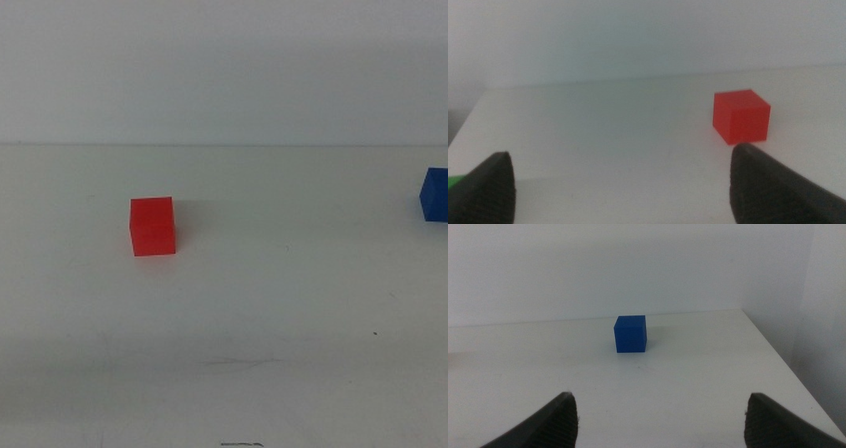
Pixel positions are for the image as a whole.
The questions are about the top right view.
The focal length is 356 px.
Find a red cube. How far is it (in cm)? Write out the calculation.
Pixel: (741, 117)
Edge pixels: (712, 117), (769, 117)
Size in pixels = 769 - 712 = 57 px
True size ≈ 7.0 cm
Depth = focal length · true size / size in pixels = 356 · 7.0 / 57 = 43.7 cm
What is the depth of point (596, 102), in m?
0.603
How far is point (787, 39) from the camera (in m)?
0.648
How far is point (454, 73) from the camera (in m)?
0.654
